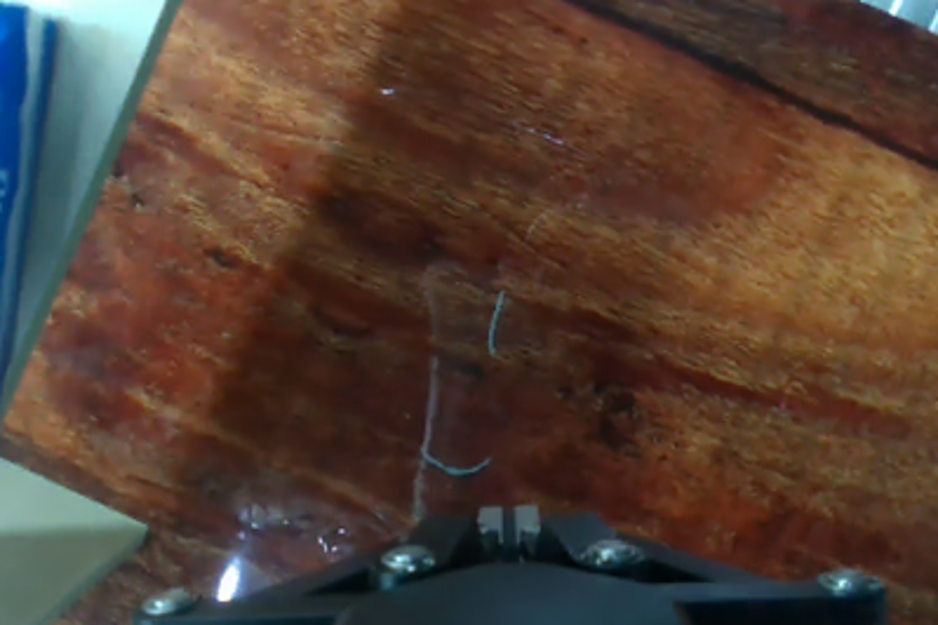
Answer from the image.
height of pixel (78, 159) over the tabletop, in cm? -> ~26.8 centimeters.
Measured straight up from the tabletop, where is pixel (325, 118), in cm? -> ~0.0 centimeters.
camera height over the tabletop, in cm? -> ~59.1 centimeters.
